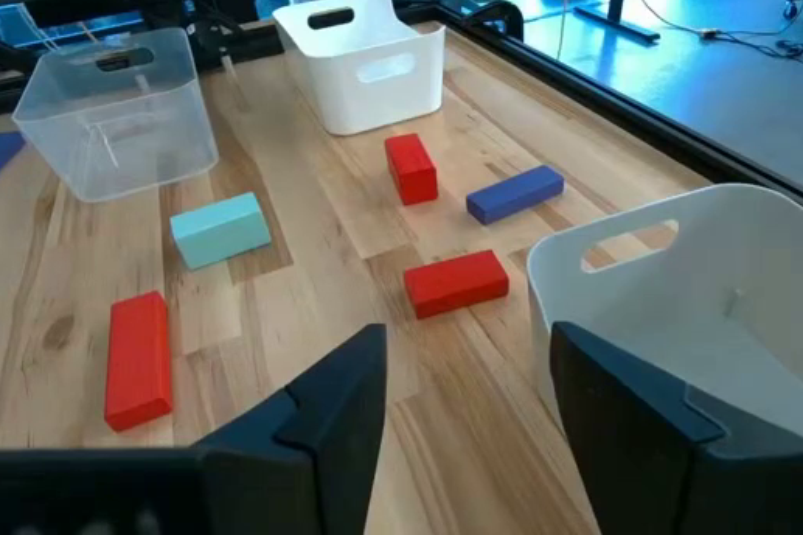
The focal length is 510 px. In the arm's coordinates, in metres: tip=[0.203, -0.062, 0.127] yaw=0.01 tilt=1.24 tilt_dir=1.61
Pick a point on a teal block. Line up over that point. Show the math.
Teal block: at (219, 230)
Where the gripper would land: below the image
Gap right in the image ≈ -0.166 m
Gap up in the image ≈ 0.210 m
Image right, in the arm's axes = (cos(yaw), sin(yaw)) = (cos(0.01), sin(0.01)) = (1.000, 0.010)
Image up, in the arm's axes = (-sin(yaw), cos(yaw)) = (-0.010, 1.000)
Move = gap right × image right + gap up × image up = -0.166 × (1.000, 0.010) + 0.210 × (-0.010, 1.000) = (-0.168, 0.208) m
Target = tip + move = (0.203, -0.062) + (-0.168, 0.208) = (0.035, 0.146) m
Distance to move = √((-0.168)² + 0.208²) = 0.267 m
Lined up before moving (within 0.02 m)? 0.267 ≥ 0.02, so no
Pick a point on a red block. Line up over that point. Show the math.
Red block: at (465, 280)
Where the gripper would land: below the image
Gap right in the image ≈ 0.003 m
Gap up in the image ≈ 0.158 m
Image right, in the arm's axes = (cos(yaw), sin(yaw)) = (cos(0.01), sin(0.01)) = (1.000, 0.010)
Image up, in the arm's axes = (-sin(yaw), cos(yaw)) = (-0.010, 1.000)
Move = gap right × image right + gap up × image up = 0.003 × (1.000, 0.010) + 0.158 × (-0.010, 1.000) = (0.001, 0.158) m
Target = tip + move = (0.203, -0.062) + (0.001, 0.158) = (0.204, 0.096) m
Distance to move = √(0.001² + 0.158²) = 0.158 m
Lined up before moving (within 0.02 m)? 0.158 ≥ 0.02, so no
